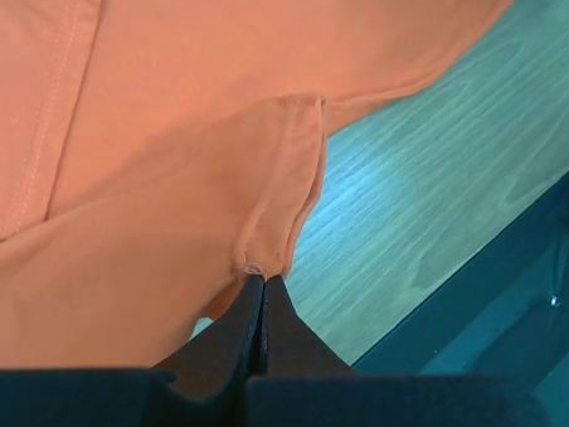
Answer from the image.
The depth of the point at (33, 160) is 0.270 m.
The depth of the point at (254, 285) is 0.129 m.
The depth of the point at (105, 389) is 0.033 m.
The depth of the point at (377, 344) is 0.350 m.
